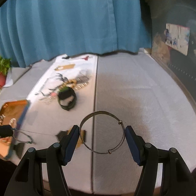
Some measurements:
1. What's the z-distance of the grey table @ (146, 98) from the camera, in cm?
Approx. 25.3 cm.
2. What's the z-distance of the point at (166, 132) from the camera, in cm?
Approx. 16.6 cm.
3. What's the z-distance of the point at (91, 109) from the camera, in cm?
Approx. 24.7 cm.
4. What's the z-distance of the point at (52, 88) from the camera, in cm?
Approx. 34.4 cm.
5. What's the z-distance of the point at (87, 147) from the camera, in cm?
Approx. 17.4 cm.
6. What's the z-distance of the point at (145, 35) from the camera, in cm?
Approx. 44.2 cm.
